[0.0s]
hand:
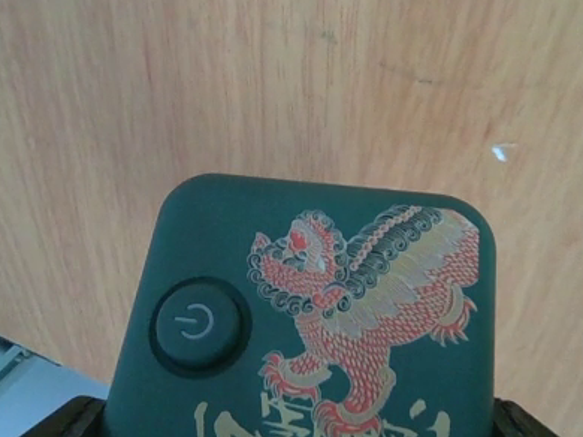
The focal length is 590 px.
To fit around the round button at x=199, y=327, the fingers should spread 0.5 in.
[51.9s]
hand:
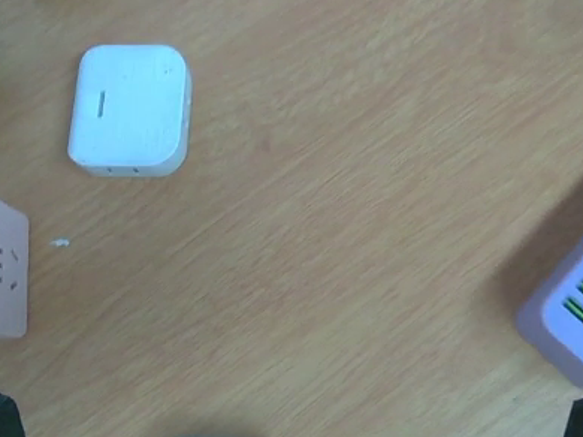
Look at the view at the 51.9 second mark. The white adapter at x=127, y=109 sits 11.1 in from the camera.
